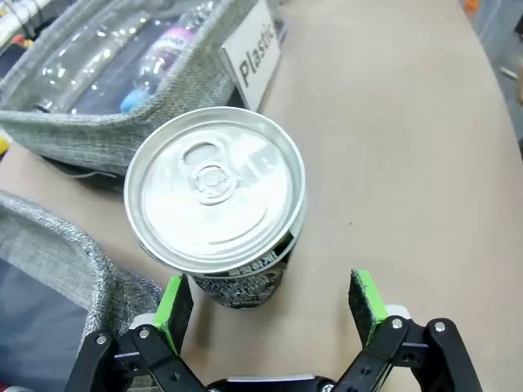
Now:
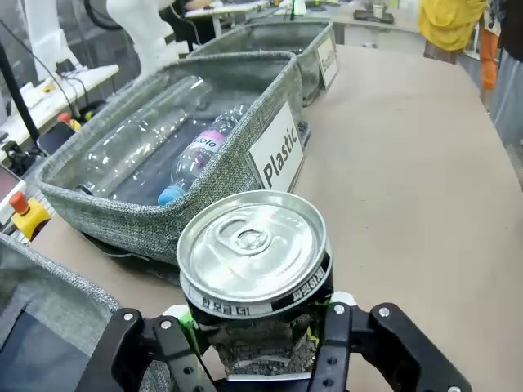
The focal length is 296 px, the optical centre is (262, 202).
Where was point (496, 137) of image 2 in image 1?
[483, 56]
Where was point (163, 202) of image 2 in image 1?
[126, 109]
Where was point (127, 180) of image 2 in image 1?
[86, 92]
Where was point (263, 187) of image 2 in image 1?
[239, 87]
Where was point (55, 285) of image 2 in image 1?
[24, 222]
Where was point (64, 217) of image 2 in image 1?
[22, 143]
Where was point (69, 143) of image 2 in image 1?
[22, 61]
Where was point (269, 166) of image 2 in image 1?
[245, 63]
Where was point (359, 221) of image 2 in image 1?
[342, 125]
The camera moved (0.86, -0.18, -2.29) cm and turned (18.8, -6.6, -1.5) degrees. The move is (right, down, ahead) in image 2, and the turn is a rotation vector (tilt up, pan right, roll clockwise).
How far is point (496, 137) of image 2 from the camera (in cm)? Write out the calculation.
Match in image 1: (483, 56)
Lens distortion: too large to triangulate
Depth by eye: about 36.5 cm
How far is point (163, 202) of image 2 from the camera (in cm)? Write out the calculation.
Match in image 1: (126, 109)
Lens distortion: too large to triangulate
Depth by eye: about 26.3 cm
